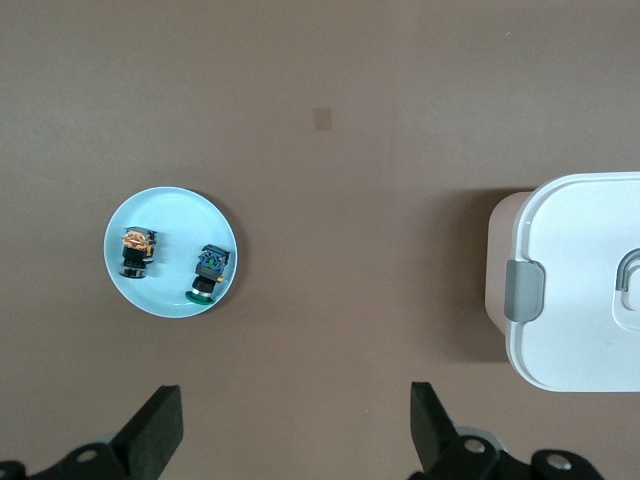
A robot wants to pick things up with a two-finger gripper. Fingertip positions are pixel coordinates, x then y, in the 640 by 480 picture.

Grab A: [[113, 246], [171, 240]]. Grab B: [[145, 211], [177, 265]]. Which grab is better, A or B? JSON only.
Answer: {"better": "A", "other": "slips"}

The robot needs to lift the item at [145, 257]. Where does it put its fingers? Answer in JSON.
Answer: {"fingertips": [[125, 222], [158, 275]]}

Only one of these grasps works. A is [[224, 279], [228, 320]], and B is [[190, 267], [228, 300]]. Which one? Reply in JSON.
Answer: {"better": "B", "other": "finger_hits_object"}

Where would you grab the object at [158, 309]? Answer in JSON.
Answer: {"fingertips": [[187, 280], [206, 316]]}

